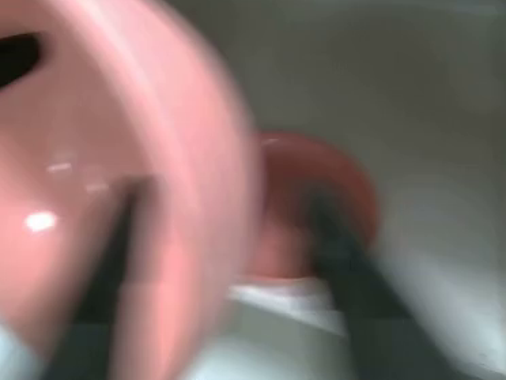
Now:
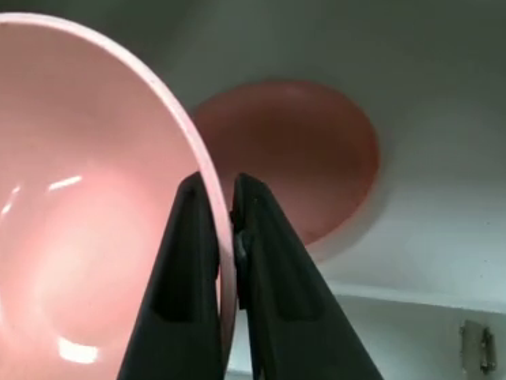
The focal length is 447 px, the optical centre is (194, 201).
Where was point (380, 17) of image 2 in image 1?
[394, 104]
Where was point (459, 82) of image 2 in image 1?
[449, 175]
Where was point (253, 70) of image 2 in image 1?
[279, 119]
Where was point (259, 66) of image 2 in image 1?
[284, 117]
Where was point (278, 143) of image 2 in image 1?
[291, 187]
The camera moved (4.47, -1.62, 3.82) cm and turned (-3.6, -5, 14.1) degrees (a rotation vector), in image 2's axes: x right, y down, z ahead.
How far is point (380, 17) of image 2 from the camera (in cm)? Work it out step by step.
Same point in image 1: (394, 104)
Lens distortion: small
Corrected for the turn = (394, 104) rotated by (3.6, 5, -14.1) degrees = (411, 16)
Parallax in x = 411 - 380 = 31 px
Pixels from centre = 411 - 194 = 217 px
Depth = (focal length × move right - pixels from centre × move ahead) / parallax = (447 × 4.47 - 217 × 3.82) / 31 = (1998.09 - 828.94) / 31 = 1169.15 / 31 = 37.7 cm
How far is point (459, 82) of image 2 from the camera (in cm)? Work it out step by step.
Same point in image 1: (449, 175)
Lens distortion: small
Corrected for the turn = (449, 175) rotated by (3.6, 5, -14.1) degrees = (487, 74)
Parallax in x = 487 - 459 = 28 px
Pixels from centre = 487 - 194 = 293 px
Depth = (focal length × move right - pixels from centre × move ahead) / parallax = (447 × 4.47 - 293 × 3.82) / 28 = (1998.09 - 1119.26) / 28 = 878.83 / 28 = 31.4 cm
